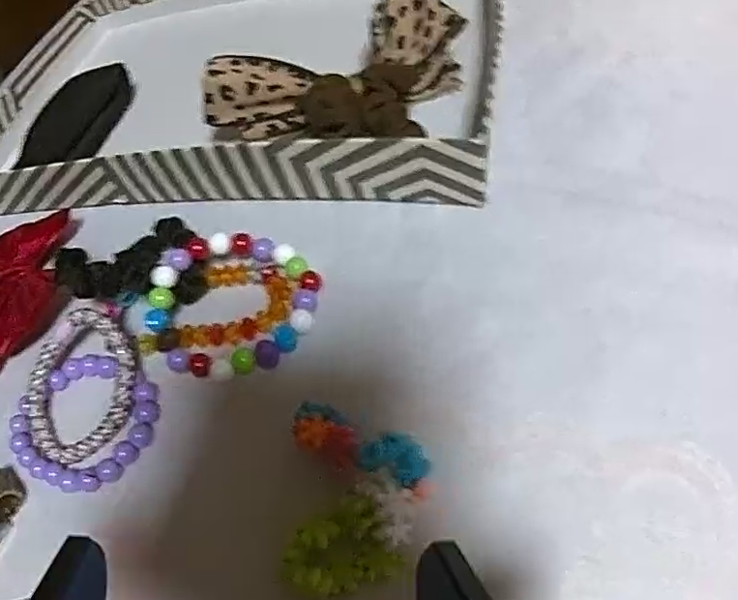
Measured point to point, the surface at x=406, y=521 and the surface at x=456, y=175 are 13.5 centimeters apart.
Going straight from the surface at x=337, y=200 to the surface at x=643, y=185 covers 14.0 centimeters.
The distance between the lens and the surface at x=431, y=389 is 20.4 centimeters.
